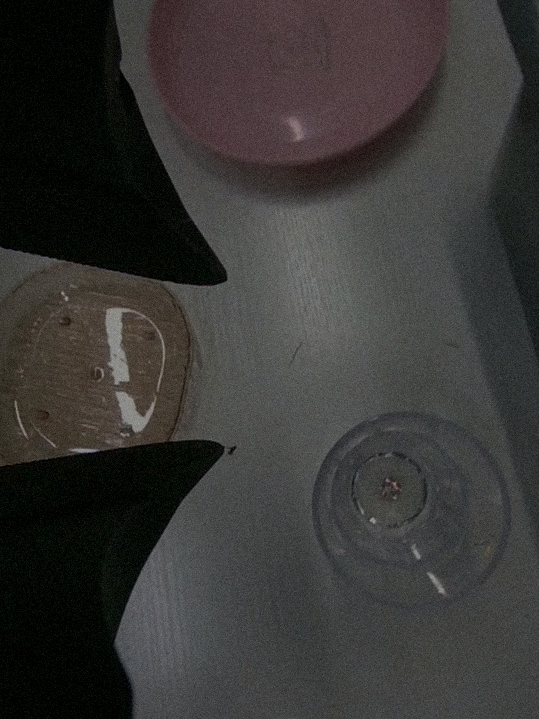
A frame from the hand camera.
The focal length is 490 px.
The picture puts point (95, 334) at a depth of 33.0 cm.
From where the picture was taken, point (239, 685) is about 28.1 cm away.
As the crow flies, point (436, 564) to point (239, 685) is 13.8 cm.
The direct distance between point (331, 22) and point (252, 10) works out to 5.9 cm.
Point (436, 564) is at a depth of 27.7 cm.
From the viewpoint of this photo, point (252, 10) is 35.5 cm away.
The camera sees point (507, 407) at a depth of 28.6 cm.
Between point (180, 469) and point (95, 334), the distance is 25.0 cm.
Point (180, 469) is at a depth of 10.5 cm.
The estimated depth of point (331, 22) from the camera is 34.4 cm.
